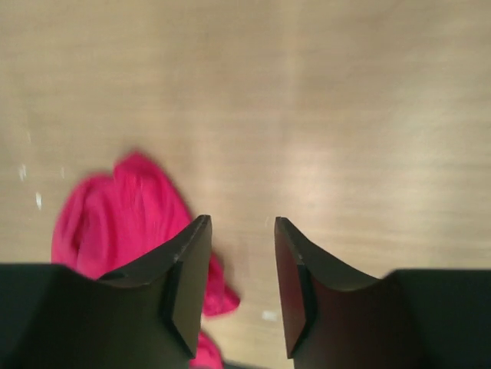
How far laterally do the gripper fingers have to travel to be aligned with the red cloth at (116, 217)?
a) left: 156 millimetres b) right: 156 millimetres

a

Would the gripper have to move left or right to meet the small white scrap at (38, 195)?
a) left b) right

a

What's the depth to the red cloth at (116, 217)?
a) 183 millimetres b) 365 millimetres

b

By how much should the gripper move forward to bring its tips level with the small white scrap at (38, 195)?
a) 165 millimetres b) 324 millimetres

a

